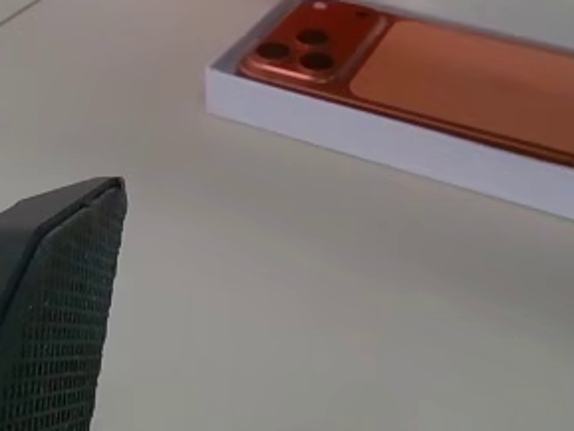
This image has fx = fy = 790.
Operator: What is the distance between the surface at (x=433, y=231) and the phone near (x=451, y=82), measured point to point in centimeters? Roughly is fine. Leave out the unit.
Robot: 7
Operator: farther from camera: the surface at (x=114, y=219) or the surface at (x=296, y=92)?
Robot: surface at (x=296, y=92)
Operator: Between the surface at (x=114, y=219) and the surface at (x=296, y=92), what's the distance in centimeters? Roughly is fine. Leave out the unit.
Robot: 20
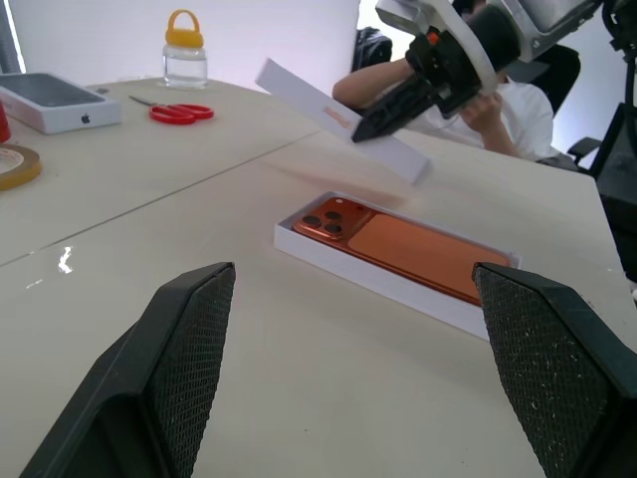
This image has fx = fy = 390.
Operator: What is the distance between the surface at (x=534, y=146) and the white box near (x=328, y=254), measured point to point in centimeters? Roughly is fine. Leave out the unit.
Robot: 100
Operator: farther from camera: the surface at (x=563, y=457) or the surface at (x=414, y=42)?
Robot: surface at (x=414, y=42)
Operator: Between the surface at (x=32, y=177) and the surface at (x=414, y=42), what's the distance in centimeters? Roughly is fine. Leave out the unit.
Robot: 35
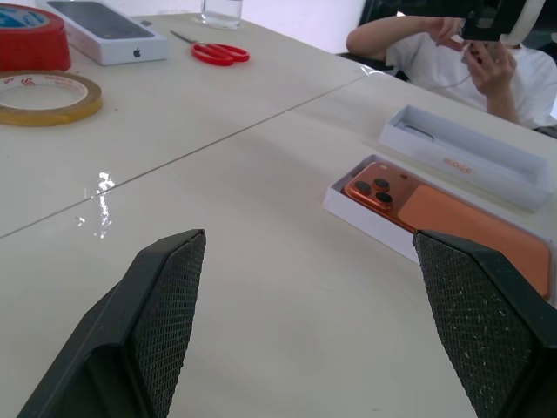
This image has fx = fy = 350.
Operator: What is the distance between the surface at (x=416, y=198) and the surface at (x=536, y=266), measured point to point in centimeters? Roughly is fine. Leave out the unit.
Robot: 10
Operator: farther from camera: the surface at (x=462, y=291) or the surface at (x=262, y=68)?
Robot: surface at (x=262, y=68)
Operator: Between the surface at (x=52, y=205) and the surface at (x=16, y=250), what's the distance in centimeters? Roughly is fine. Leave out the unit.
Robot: 4
